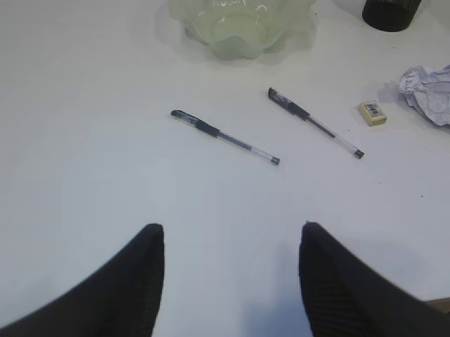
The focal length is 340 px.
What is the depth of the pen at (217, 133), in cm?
42.9
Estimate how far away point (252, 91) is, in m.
0.474
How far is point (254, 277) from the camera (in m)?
0.326
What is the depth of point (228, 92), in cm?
47.3
